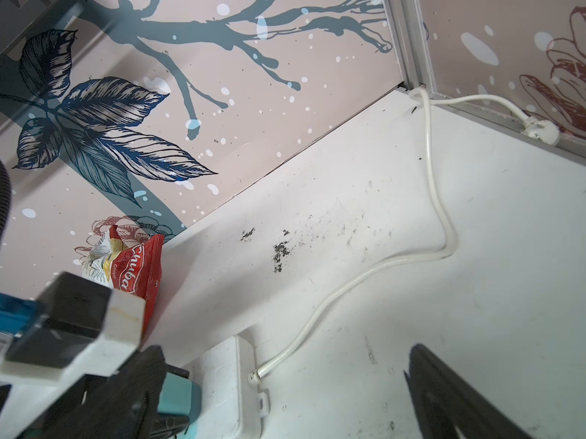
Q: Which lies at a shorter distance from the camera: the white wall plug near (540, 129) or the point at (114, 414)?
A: The point at (114, 414) is closest.
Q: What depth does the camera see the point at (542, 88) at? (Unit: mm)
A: 273 mm or so.
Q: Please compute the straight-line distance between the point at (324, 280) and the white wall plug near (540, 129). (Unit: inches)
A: 11.2 in
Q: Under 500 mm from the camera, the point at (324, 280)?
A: Yes
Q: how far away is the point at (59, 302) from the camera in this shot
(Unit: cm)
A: It's 11.3 cm away.
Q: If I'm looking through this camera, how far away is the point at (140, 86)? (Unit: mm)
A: About 428 mm from the camera.
